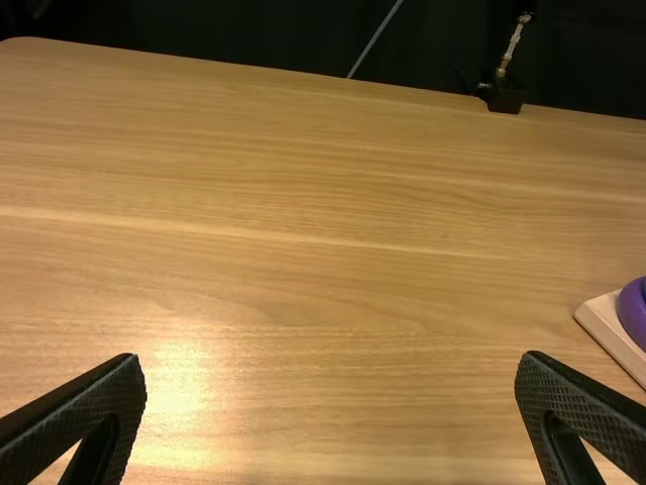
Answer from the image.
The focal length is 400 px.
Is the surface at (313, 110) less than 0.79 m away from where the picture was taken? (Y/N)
Y
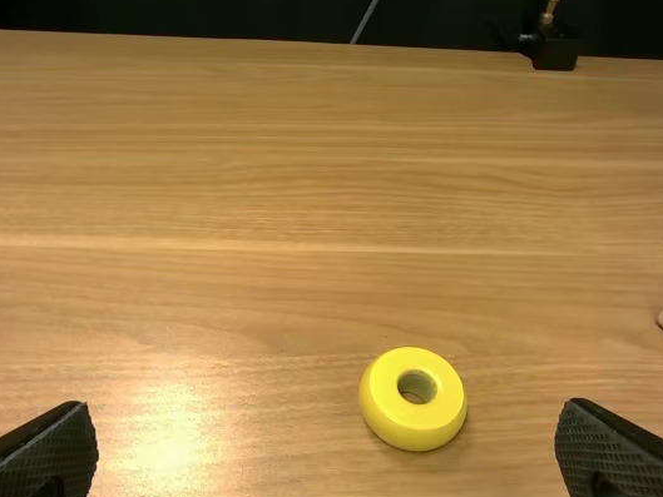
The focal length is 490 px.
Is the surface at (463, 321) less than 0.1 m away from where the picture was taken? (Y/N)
N
